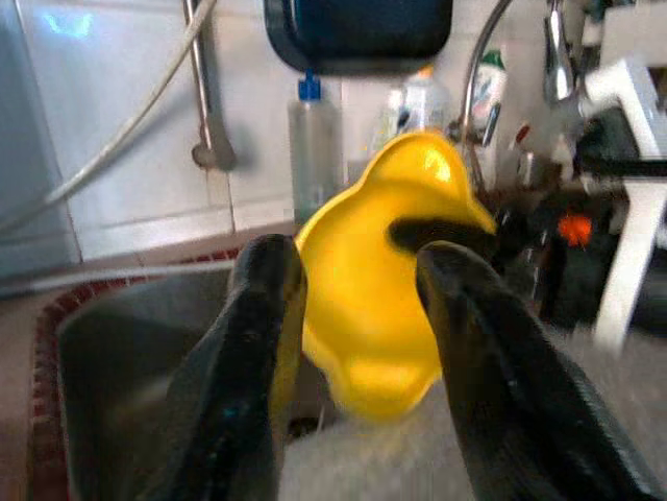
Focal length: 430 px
Prompt: What's the camera's distance to the point at (192, 275), in centimeters? Round it.
Response: 48 cm.

Prompt: What's the camera's distance to the point at (110, 203), in centimeters? Round it.
Response: 49 cm.

Prompt: What's the camera's distance to the point at (262, 186), in centimeters? Round it.
Response: 60 cm.

